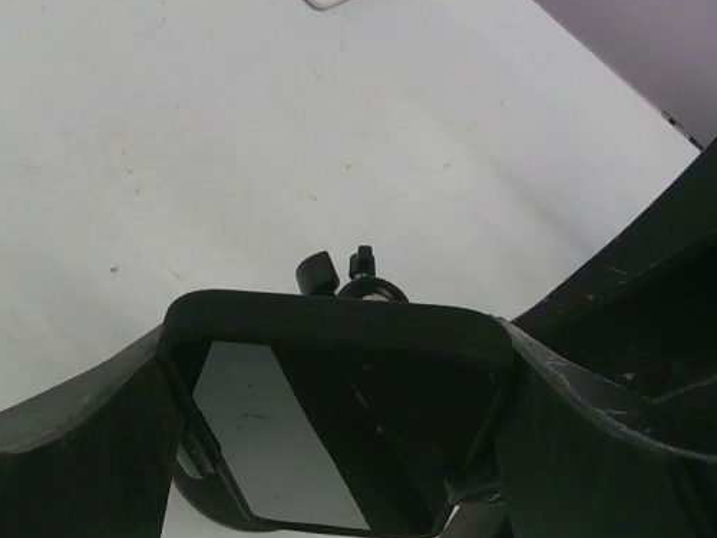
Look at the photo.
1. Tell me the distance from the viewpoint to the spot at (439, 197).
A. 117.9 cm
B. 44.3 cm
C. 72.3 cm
B
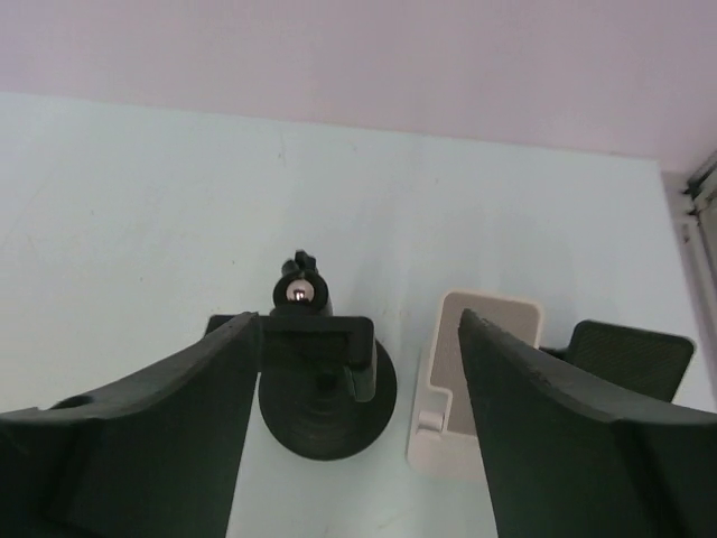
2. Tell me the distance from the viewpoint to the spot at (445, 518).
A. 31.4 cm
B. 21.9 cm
A
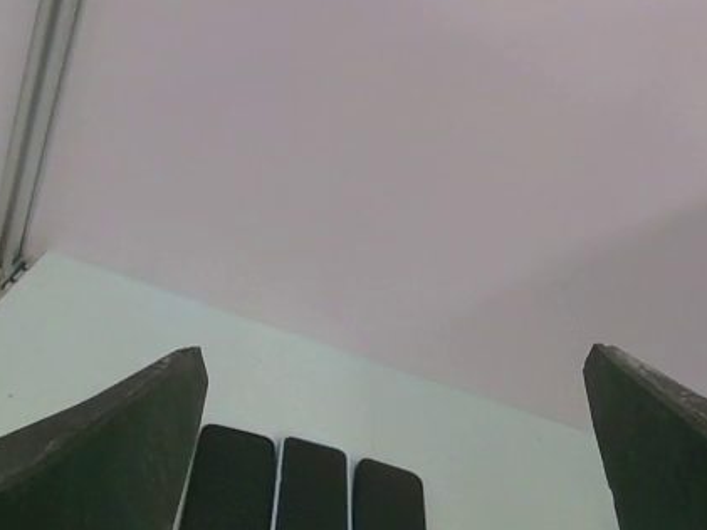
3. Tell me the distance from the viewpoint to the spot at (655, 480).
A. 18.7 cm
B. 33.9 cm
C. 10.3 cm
C
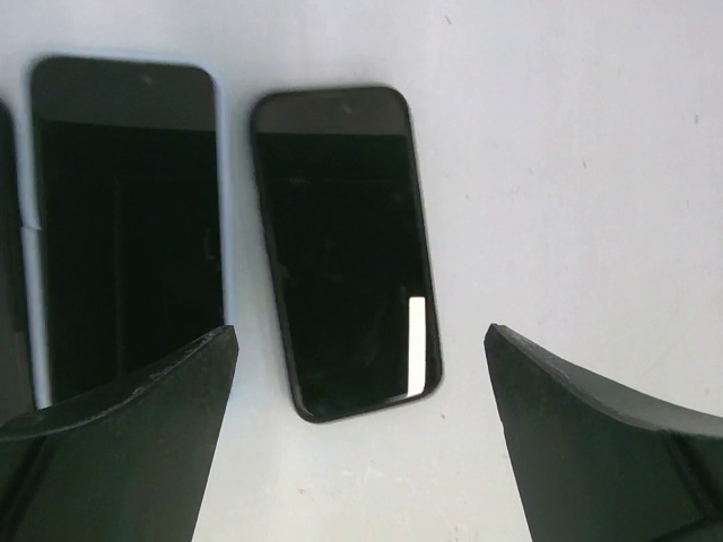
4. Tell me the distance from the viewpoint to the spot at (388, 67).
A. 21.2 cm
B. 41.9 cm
A
